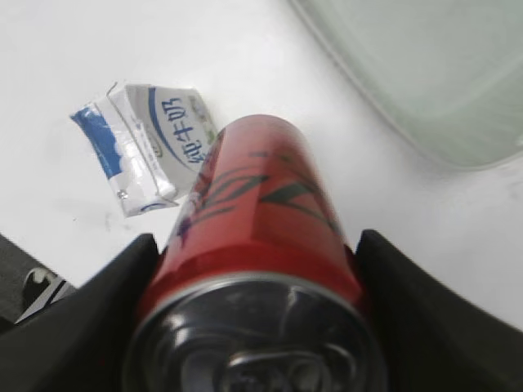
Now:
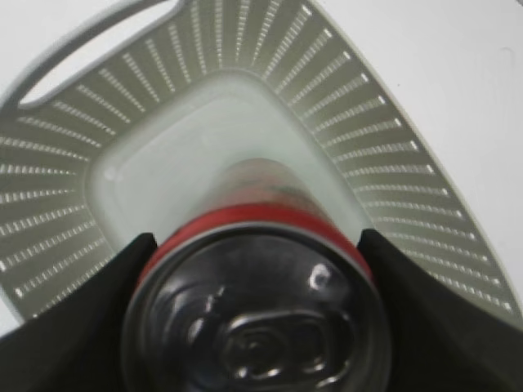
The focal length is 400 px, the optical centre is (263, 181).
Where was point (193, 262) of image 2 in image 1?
moved
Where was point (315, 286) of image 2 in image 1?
moved
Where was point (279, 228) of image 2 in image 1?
moved
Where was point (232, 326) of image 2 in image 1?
moved
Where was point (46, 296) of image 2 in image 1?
out of view
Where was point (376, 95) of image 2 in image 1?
out of view
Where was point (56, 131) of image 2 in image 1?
out of view
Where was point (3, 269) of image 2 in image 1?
out of view
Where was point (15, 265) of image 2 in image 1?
out of view
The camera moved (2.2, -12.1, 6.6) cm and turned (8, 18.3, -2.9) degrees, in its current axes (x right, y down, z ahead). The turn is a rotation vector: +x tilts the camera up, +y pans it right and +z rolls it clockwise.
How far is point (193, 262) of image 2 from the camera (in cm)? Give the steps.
Same point in image 1: it moved, so can't triangulate
Depth by eye ≈ 8.2 cm
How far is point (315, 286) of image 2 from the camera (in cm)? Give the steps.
Same point in image 1: it moved, so can't triangulate
Depth by eye ≈ 8.1 cm
